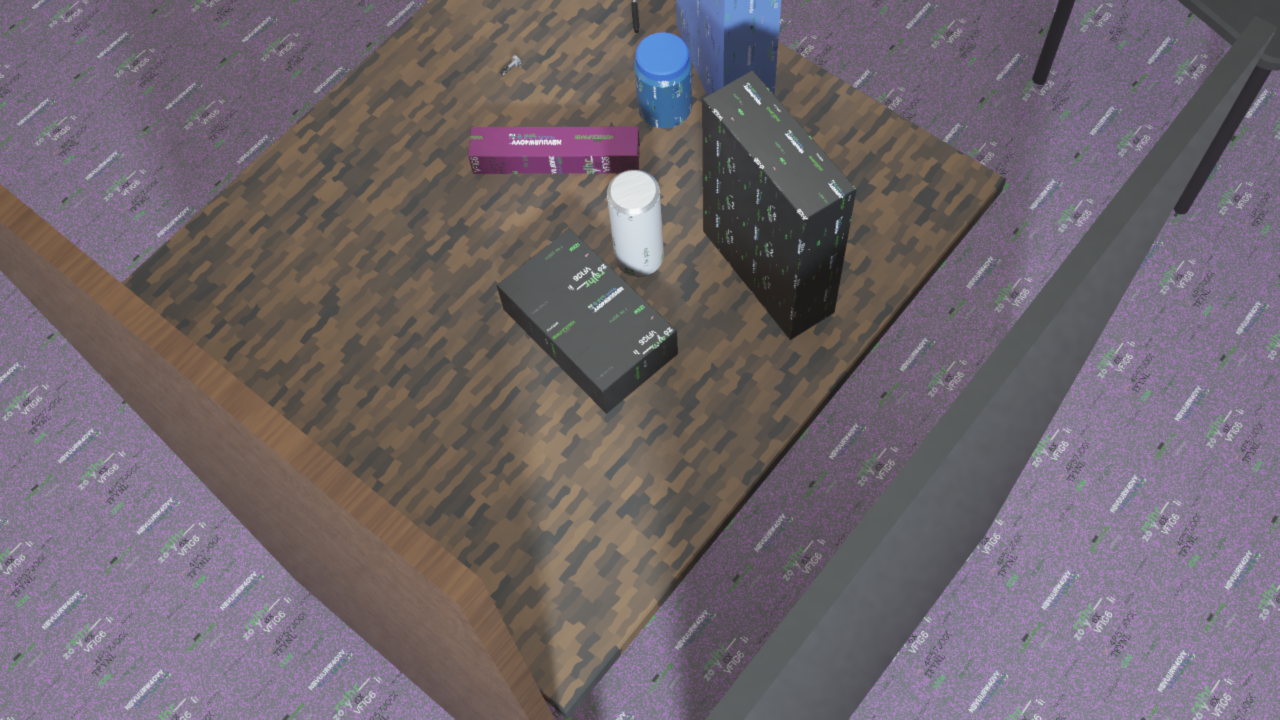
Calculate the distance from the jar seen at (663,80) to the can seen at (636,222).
20 cm.

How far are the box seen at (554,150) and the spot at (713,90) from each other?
19 cm.

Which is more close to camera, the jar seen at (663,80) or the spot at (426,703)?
The jar seen at (663,80).

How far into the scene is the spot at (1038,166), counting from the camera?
260 cm.

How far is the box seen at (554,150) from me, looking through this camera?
150 cm.

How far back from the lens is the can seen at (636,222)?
136 cm.

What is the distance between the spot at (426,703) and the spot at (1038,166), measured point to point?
150 cm.

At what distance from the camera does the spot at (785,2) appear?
280 cm.

